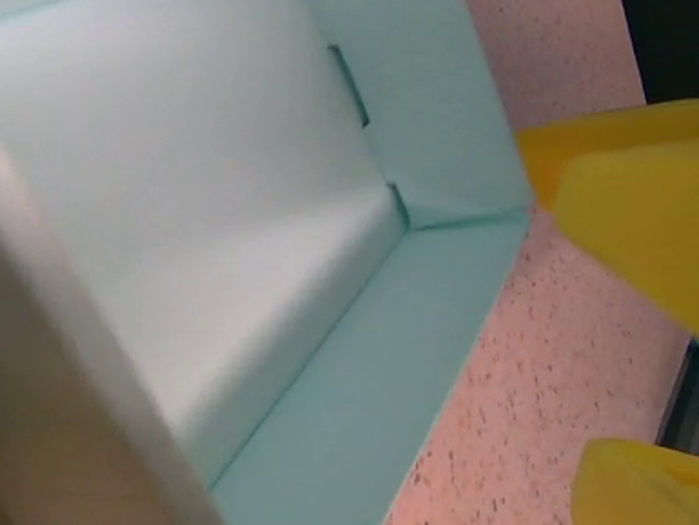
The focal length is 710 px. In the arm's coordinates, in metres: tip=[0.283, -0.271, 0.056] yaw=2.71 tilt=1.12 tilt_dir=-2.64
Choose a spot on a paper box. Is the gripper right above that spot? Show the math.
Paper box: pixel (138, 137)
Spot straight below the gripper: (70, 467)
Error right in the picture ≈ 0.008 m
Error up in the picture ≈ 0.064 m
Picture right, in the arm's axes = (cos(yaw), sin(yaw)) = (cos(2.71), sin(2.71)) = (-0.908, 0.418)
Picture up, in the arm's axes = (-sin(yaw), cos(yaw)) = (-0.418, -0.908)
Move = error right × picture right + error up × picture up = 0.008 × (-0.908, 0.418) + 0.064 × (-0.418, -0.908) = (-0.034, -0.055) m
Target = tip + move = (0.283, -0.271) + (-0.034, -0.055) = (0.249, -0.326) m
Distance to move = √((-0.034)² + (-0.055)²) = 0.065 m
Lined up (within 0.02 m)? 0.065 ≥ 0.02, so no
